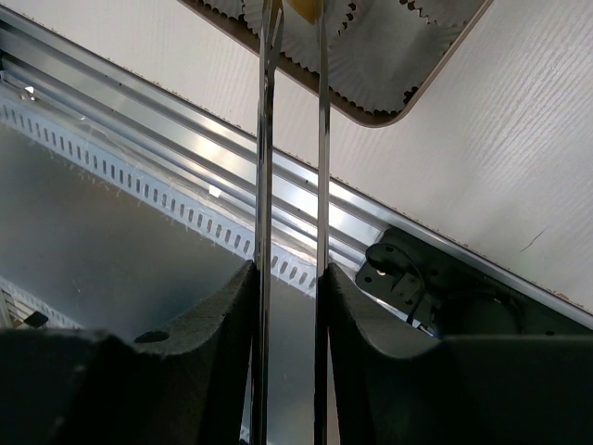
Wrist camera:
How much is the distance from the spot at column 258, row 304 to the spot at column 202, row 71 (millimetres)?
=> 227
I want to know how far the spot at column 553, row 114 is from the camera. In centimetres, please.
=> 21.6
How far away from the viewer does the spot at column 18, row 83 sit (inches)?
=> 14.6
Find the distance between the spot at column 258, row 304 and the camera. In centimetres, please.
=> 12.7
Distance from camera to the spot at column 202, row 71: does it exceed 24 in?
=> Nope
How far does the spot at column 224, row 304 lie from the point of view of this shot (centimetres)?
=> 9.4
